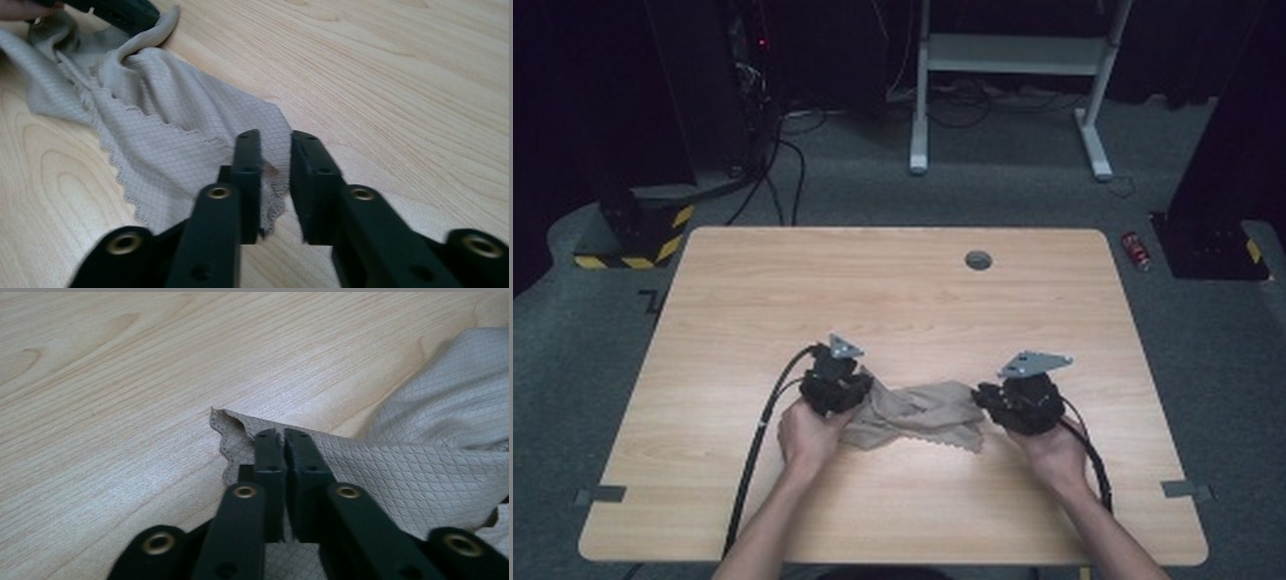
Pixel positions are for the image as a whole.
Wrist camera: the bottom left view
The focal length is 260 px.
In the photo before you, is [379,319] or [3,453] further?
[379,319]

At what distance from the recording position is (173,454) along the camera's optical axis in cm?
11.3

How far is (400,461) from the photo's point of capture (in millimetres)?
89

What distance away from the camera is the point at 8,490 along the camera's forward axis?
0.333 feet

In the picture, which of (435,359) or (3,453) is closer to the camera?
(3,453)

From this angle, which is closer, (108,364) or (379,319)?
(108,364)

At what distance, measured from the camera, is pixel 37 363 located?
0.126 meters

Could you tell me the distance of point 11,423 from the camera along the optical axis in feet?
0.369

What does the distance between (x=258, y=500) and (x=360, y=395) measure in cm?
10.2

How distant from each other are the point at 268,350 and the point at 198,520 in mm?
93

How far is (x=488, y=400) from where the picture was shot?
118 millimetres

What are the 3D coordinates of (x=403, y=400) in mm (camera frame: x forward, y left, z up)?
(128, -74, 18)

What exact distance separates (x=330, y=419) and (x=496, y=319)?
0.457 ft

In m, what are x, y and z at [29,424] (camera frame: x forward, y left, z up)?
(0.113, 0.099, 0.005)

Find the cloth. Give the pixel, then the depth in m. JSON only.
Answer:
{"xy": [419, 466], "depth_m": 0.089}

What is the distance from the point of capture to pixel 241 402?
12.6 centimetres

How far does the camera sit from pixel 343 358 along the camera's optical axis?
0.142 m

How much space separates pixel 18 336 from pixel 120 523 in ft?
0.369
